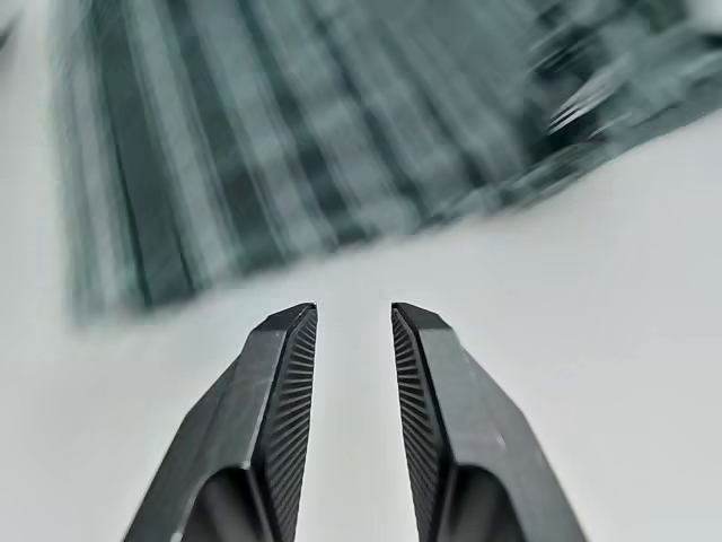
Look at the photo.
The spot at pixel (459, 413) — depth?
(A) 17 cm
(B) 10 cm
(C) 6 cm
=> C
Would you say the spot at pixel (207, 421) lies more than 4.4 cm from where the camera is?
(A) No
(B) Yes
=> B
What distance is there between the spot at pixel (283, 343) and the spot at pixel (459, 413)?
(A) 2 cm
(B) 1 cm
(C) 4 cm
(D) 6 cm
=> C
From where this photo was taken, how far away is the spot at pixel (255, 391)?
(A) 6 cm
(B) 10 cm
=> A
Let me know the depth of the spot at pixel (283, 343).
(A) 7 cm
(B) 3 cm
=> A
